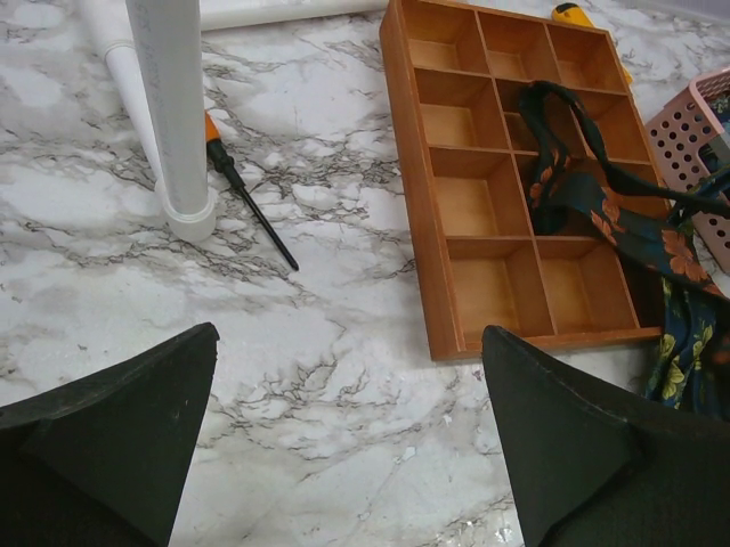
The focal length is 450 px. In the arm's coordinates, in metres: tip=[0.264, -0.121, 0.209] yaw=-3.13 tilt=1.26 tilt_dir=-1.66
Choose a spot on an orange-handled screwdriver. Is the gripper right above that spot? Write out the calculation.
Orange-handled screwdriver: at (219, 156)
Spot straight below the gripper: (284, 399)
Error right in the image ≈ -0.066 m
Error up in the image ≈ 0.184 m
Image right, in the arm's axes = (cos(yaw), sin(yaw)) = (cos(-3.13), sin(-3.13)) = (-1.000, -0.012)
Image up, in the arm's axes = (-sin(yaw), cos(yaw)) = (0.012, -1.000)
Move = error right * image right + error up * image up = -0.066 * (-1.000, -0.012) + 0.184 * (0.012, -1.000) = (0.068, -0.183) m
New position = tip + move = (0.264, -0.121) + (0.068, -0.183) = (0.332, -0.304) m
Length of the move = sqrt(0.068^2 + (-0.183)^2) = 0.195 m
Lined up (within 0.02 m)? 0.195 >= 0.02, so no
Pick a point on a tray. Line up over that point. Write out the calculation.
Tray: at (460, 62)
Spot straight below the gripper: (284, 399)
Error right in the image ≈ 0.160 m
Error up in the image ≈ 0.349 m
Image right, in the arm's axes = (cos(yaw), sin(yaw)) = (cos(-3.13), sin(-3.13)) = (-1.000, -0.012)
Image up, in the arm's axes = (-sin(yaw), cos(yaw)) = (0.012, -1.000)
Move = error right * image right + error up * image up = 0.160 * (-1.000, -0.012) + 0.349 * (0.012, -1.000) = (-0.156, -0.351) m
New position = tip + move = (0.264, -0.121) + (-0.156, -0.351) = (0.108, -0.472) m
Length of the move = sqrt((-0.156)^2 + (-0.351)^2) = 0.384 m
Lined up to begin with (within 0.02 m)? 0.384 >= 0.02, so no
